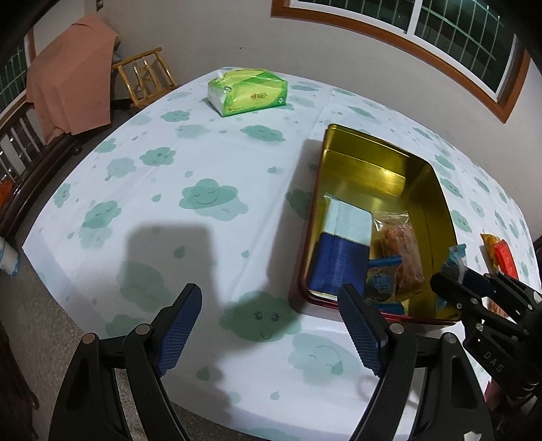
Input: How do the spot at pixel [188, 204] and the spot at pixel [204, 254] compare, which is closer to the camera?
Output: I'd say the spot at pixel [204, 254].
Input: Where along the depth axis is the spot at pixel [178, 248], counting from the camera, in centimeters?
Output: 19.5 cm from the camera.
Input: Depth-wise, the spot at pixel [205, 230] or the spot at pixel [395, 302]: which comes first?
Output: The spot at pixel [395, 302], I think.
